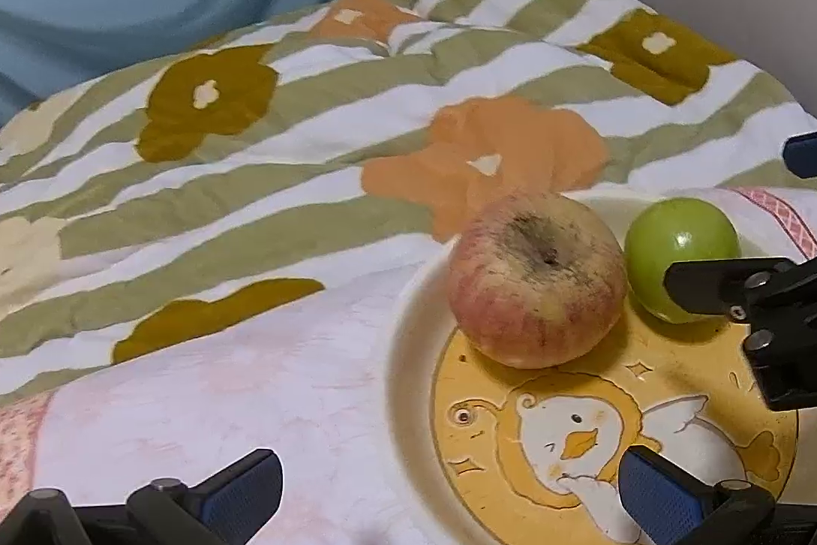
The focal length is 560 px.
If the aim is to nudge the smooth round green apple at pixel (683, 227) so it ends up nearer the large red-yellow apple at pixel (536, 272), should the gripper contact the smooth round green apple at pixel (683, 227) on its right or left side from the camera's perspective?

Right

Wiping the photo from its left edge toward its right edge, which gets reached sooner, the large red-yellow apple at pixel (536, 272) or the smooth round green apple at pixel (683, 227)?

The large red-yellow apple

